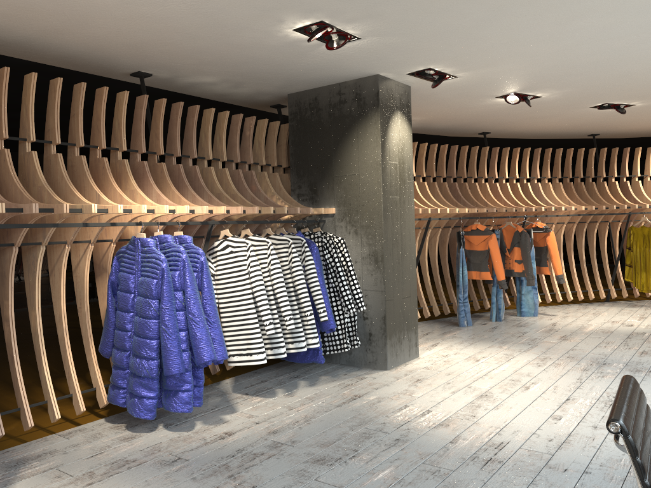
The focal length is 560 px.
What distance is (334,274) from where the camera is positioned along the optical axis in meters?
5.17

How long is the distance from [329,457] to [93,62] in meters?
3.58

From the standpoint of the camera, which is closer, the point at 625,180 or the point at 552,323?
the point at 552,323

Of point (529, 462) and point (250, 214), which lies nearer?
point (529, 462)

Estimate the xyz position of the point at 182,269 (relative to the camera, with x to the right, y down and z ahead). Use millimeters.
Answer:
(-974, 242, 3848)

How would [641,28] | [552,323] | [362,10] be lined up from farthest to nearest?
[552,323] → [641,28] → [362,10]

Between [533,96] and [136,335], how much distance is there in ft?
16.3

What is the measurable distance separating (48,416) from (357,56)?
375 centimetres

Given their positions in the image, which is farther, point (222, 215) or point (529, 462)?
point (222, 215)

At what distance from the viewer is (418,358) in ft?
18.8

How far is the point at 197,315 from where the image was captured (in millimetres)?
3815

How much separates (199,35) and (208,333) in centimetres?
213

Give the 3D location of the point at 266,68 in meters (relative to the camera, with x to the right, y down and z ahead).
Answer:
(-0.52, -1.46, 4.97)

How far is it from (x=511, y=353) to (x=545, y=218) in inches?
144

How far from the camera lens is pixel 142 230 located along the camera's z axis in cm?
445

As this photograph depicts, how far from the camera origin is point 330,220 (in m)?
5.64

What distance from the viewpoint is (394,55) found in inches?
185

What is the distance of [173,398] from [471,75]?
3927mm

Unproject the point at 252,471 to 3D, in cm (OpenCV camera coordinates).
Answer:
(-41, 133, 317)

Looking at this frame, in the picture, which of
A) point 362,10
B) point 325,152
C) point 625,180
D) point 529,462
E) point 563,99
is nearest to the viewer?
point 529,462

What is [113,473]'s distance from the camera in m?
3.21

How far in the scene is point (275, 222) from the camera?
16.6 ft

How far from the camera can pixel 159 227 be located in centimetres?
459
